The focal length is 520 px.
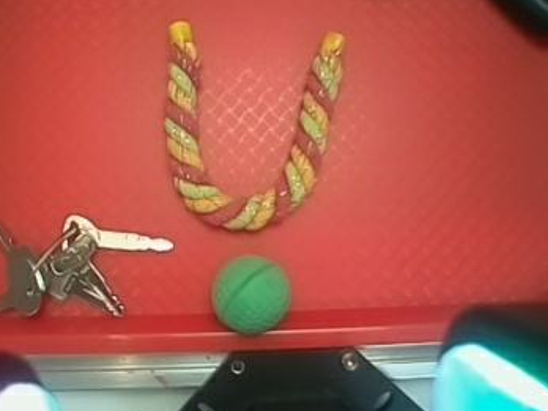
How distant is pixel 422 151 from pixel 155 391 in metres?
0.20

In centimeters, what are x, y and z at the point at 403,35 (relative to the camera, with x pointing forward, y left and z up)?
(29.7, -7.4, 9.7)

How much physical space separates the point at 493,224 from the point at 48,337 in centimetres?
24.7

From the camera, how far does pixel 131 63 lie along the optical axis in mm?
289

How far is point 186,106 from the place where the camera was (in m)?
0.28

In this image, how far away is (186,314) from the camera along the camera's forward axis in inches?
10.96

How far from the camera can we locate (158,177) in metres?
0.28

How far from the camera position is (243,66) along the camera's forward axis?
29.1 centimetres

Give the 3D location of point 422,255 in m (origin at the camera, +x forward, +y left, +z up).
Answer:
(0.287, -0.082, -0.028)

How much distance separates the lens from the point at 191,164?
0.28 m

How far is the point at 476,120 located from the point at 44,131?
0.24 m

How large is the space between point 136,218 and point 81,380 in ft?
0.30

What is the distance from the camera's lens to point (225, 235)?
28.4cm

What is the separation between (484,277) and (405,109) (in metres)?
0.10

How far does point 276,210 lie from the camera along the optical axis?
280mm

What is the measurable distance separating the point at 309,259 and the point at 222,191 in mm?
60

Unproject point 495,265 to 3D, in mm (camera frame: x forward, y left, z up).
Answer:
(289, -122, -33)

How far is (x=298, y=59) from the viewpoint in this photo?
0.29 metres
